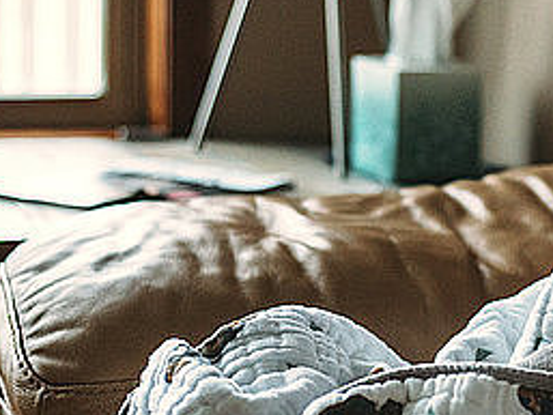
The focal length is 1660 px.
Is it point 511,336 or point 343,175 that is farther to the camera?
point 343,175

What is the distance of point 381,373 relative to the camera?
127cm

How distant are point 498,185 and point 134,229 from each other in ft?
1.40

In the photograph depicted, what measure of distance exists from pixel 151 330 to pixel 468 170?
3.00 ft

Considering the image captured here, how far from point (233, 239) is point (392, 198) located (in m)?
0.26

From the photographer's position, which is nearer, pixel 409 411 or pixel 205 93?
pixel 409 411

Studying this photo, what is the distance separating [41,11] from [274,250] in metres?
1.32

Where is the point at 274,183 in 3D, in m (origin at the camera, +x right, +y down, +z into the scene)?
(0.00, -0.03, 2.20)

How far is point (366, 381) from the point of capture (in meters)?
1.26

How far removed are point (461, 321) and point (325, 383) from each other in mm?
336

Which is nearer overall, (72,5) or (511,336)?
(511,336)

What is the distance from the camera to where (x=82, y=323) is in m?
1.54

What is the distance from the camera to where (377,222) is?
1.77m

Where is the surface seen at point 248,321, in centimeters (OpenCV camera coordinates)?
(-2, 10, 140)

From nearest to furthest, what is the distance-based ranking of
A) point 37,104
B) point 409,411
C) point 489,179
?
point 409,411, point 489,179, point 37,104

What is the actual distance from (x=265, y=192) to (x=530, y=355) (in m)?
0.94

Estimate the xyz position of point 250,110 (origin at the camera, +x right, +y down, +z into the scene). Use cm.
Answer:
(-4, -16, 280)

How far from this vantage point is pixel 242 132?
280 centimetres

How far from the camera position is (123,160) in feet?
7.92

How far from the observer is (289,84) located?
2810 mm

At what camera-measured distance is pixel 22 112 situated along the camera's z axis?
284cm

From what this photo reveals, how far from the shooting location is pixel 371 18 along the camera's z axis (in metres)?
2.85

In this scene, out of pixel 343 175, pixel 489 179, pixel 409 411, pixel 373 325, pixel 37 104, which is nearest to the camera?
pixel 409 411
